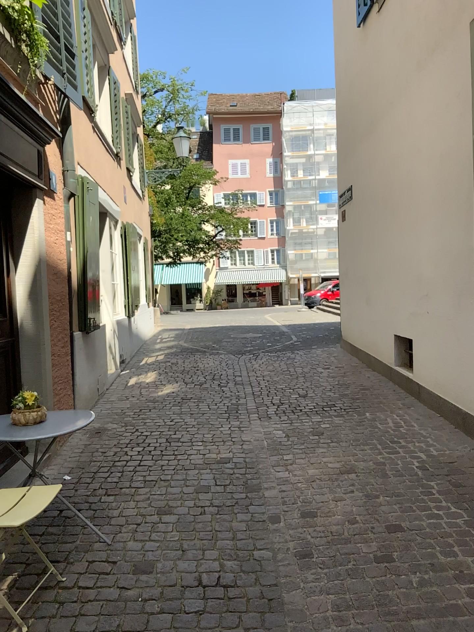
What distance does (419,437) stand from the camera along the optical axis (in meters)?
4.17

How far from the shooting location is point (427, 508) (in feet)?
9.89

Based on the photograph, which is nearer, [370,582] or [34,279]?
[370,582]

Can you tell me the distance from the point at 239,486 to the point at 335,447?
99 centimetres

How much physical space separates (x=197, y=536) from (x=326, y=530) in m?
0.69

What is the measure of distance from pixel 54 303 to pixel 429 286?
3330 mm

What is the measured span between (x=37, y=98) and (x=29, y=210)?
88 centimetres

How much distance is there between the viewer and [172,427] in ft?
15.8

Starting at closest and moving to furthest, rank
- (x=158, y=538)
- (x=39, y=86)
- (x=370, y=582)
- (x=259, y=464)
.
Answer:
(x=370, y=582)
(x=158, y=538)
(x=259, y=464)
(x=39, y=86)

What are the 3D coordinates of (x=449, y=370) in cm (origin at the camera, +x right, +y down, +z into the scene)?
(183, 49, 456)

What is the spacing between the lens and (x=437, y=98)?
4488 mm

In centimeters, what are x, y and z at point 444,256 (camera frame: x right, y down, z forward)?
(180, -50, 461)

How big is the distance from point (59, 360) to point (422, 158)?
3.68 metres

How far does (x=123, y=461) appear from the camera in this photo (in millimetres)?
3916

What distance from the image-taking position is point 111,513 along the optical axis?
122 inches

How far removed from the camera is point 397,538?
272 cm

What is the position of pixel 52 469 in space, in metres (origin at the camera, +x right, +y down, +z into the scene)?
(-1.31, 1.09, 3.72)

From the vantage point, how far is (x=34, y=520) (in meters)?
2.91

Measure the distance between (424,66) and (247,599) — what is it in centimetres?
450

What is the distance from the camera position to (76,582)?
7.99ft

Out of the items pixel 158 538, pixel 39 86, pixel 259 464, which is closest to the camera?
pixel 158 538

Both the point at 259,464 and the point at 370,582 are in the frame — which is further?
the point at 259,464

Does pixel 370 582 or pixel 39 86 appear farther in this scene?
pixel 39 86
